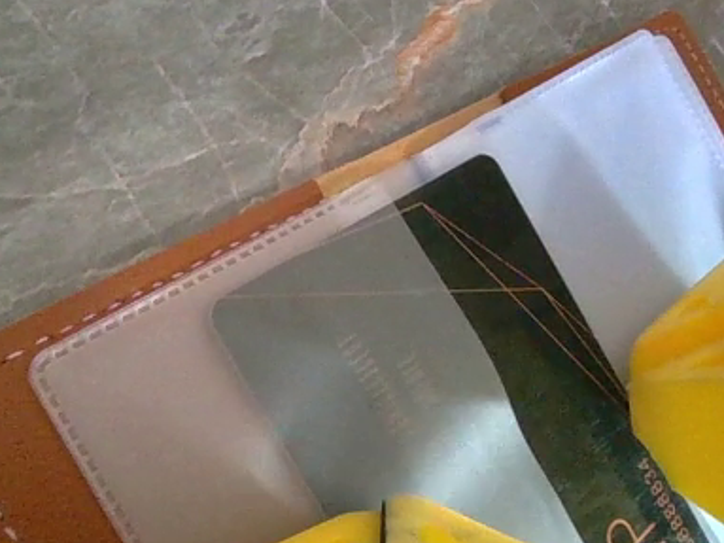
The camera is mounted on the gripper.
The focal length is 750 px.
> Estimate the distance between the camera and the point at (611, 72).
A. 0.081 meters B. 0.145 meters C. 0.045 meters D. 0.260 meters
B
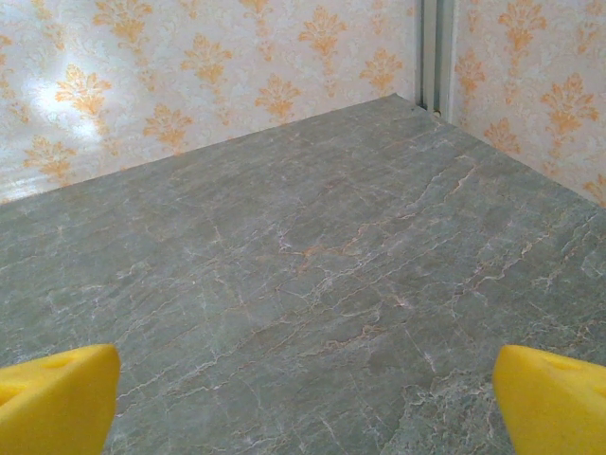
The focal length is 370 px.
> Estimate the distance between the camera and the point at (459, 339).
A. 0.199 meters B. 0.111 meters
A
